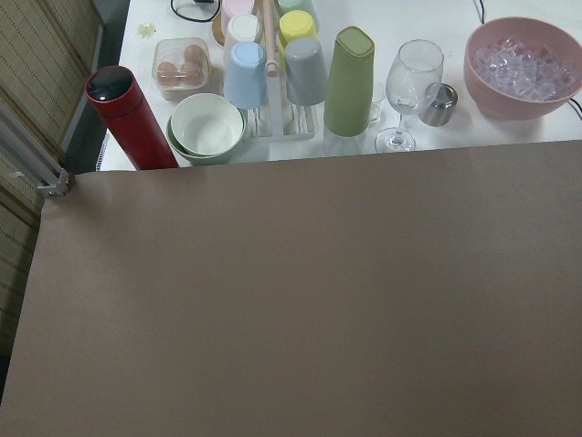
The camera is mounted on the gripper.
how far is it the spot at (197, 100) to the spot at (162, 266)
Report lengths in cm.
~31.7 cm
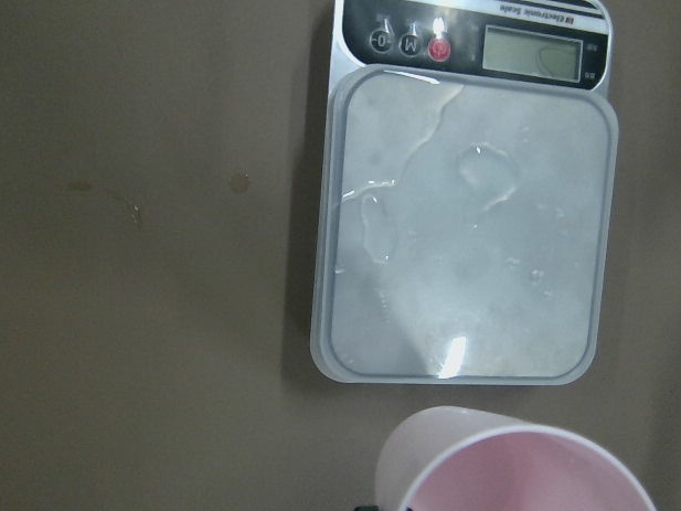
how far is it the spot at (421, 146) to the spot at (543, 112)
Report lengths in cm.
~6.4 cm
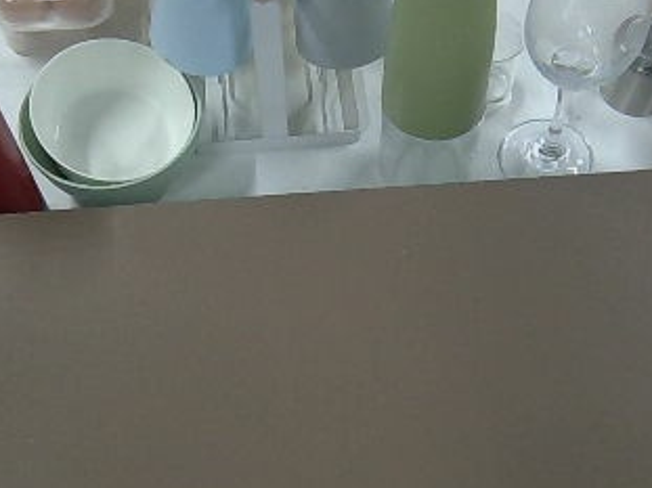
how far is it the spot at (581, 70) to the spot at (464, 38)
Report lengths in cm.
~10.1 cm
